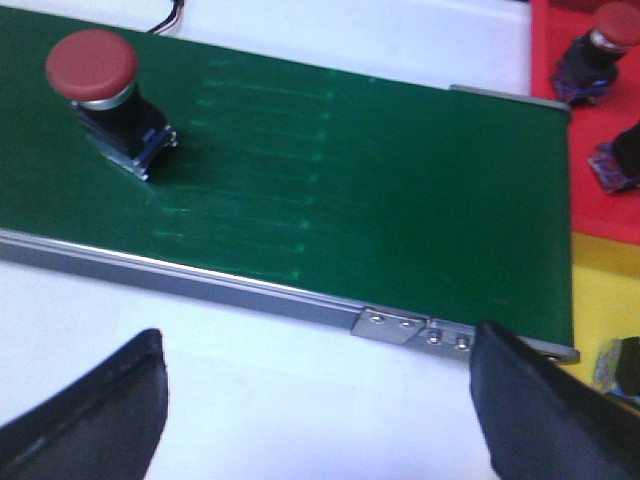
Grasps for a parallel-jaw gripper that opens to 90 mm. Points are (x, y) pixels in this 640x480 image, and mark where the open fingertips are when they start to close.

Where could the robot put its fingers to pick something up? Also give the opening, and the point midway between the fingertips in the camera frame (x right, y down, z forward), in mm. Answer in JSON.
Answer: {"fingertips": [[50, 127], [170, 78]], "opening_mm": 60, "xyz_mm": [-99, -61, 240]}

